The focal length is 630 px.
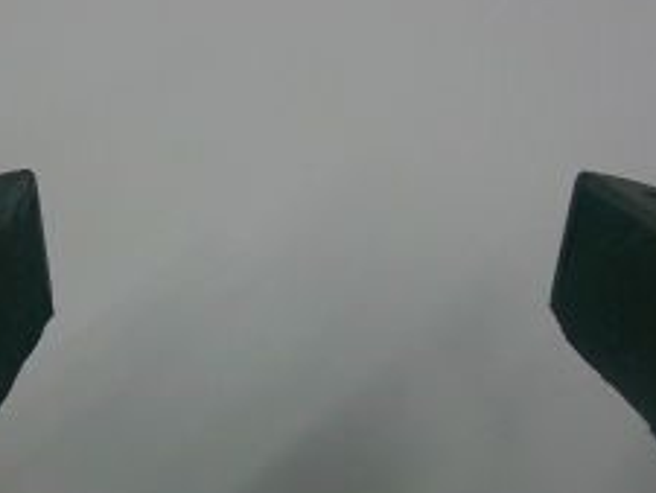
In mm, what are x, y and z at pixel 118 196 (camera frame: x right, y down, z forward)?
(-60, -14, 176)

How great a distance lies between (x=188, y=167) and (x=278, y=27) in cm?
7.4

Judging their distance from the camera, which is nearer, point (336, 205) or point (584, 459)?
point (584, 459)

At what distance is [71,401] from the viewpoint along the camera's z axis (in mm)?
137

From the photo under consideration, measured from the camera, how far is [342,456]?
5.07 inches

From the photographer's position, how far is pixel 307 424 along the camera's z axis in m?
0.133

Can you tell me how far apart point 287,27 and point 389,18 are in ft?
0.119

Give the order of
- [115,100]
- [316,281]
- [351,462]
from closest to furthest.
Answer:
[351,462] < [316,281] < [115,100]

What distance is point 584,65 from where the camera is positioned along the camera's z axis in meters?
0.206

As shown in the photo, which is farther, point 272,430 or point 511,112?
point 511,112

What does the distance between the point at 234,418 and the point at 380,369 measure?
0.110ft

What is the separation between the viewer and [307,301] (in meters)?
0.152

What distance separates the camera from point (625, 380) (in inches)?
3.49

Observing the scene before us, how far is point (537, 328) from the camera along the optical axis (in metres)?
0.147

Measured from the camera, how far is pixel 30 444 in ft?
0.429

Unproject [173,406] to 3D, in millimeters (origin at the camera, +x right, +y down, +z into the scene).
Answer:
(-34, 35, 136)

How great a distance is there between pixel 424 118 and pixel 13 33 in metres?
0.163

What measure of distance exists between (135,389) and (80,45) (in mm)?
147

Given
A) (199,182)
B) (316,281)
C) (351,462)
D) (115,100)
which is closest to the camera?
(351,462)

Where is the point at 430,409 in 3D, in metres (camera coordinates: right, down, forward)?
(0.021, 0.034, 0.135)

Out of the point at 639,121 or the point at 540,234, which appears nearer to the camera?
the point at 540,234

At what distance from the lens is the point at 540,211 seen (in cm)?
16.8

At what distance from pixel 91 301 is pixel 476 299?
93mm
